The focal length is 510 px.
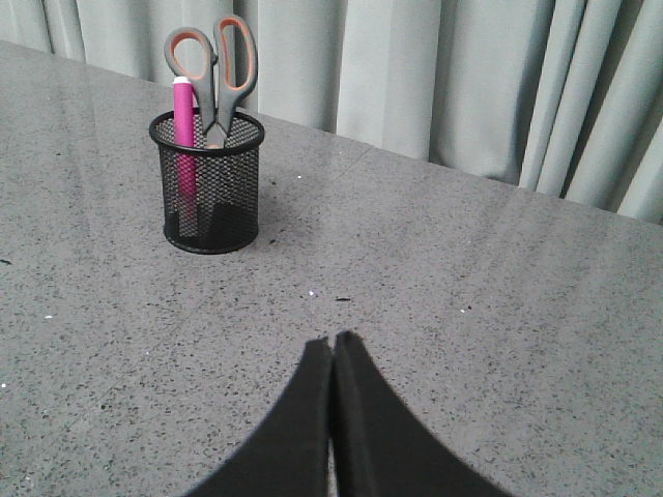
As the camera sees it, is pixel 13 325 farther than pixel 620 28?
No

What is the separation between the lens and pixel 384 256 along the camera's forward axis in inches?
18.03

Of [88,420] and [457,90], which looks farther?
[457,90]

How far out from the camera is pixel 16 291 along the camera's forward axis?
366mm

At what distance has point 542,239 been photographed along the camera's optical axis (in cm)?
51.3

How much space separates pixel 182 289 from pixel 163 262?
40 mm

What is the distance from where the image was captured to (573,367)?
1.206 ft

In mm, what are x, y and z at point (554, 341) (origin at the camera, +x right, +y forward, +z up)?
(167, 389, -79)

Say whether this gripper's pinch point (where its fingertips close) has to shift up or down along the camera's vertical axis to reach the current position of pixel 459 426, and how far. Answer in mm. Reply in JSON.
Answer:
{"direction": "down", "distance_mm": 84}

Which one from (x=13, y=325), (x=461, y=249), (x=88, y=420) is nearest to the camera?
(x=88, y=420)

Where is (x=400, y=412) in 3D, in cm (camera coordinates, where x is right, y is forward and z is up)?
(1.0, 8.0, -2.8)

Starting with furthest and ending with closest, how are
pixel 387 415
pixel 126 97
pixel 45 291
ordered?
pixel 126 97 > pixel 45 291 > pixel 387 415

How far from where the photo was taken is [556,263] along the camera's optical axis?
0.480m

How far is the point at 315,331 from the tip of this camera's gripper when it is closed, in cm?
25.2

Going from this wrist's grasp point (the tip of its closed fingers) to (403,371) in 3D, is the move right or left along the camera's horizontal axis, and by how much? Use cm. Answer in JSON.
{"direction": "right", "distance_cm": 4.5}

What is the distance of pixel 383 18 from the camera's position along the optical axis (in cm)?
58.3

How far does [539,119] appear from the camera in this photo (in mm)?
581

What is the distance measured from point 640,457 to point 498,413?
3.37 inches

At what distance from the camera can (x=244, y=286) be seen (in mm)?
399

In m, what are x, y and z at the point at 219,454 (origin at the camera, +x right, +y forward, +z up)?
(-0.064, 0.279, -0.118)

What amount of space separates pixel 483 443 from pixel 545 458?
36 millimetres

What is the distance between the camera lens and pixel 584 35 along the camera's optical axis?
0.527 meters

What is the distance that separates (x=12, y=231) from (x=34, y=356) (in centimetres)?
15.4

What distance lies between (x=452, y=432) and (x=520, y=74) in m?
0.426

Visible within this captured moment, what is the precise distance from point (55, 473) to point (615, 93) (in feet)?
1.960

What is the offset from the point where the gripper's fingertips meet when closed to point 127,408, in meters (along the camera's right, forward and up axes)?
(-0.121, 0.180, -0.068)

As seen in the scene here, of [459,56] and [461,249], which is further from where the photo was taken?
[459,56]
